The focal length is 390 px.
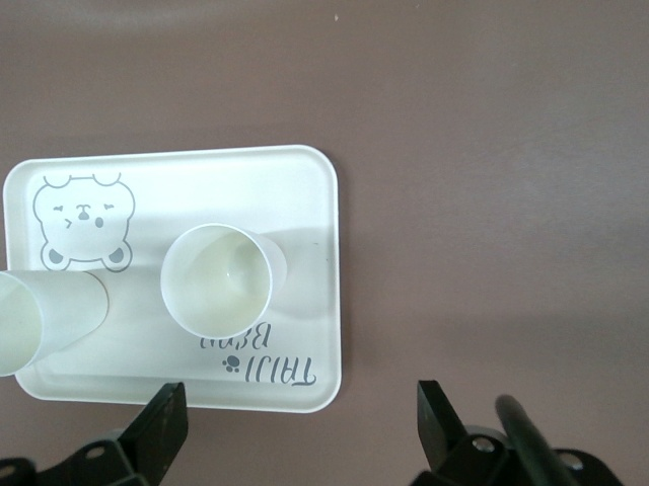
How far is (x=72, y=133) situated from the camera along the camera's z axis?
35.9 cm

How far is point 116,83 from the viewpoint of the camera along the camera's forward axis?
1.149 feet

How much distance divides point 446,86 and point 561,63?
0.086 meters

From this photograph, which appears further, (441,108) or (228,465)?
(228,465)

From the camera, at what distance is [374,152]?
12.57 inches

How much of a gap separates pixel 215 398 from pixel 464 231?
25.4 centimetres

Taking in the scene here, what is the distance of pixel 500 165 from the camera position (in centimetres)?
30.6

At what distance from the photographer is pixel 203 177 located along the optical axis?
33.9 centimetres

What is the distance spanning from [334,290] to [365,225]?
0.059 meters

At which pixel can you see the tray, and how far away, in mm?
(303,192), 325 mm

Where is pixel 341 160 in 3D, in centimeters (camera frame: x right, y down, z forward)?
(1.2, -6.9, 32.3)

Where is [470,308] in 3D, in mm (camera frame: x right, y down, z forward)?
(114, 51, 313)

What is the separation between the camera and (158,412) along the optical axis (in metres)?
0.125

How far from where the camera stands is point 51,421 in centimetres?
37.1

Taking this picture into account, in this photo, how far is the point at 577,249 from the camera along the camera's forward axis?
0.984ft

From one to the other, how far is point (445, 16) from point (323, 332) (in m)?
0.272

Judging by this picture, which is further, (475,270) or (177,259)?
(475,270)

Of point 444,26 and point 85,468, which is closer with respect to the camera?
point 85,468
